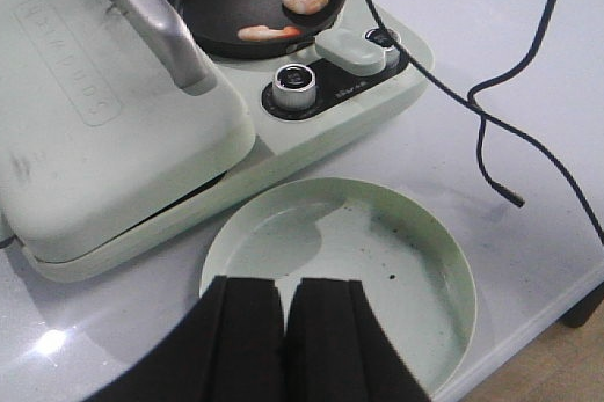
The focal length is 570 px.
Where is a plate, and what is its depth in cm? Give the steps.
Location: (346, 228)
Edges: (235, 213), (474, 320)
Apparent size = sqrt((474 - 235)**2 + (320 - 213)**2) = 262 px
Physical size ~ 18.0 cm
Distance from the camera = focal length * physical size / apparent size = 570 * 18.0 / 262 = 39.2 cm
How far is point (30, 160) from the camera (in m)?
0.349
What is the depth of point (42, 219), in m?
0.329
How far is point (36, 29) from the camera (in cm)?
41.1
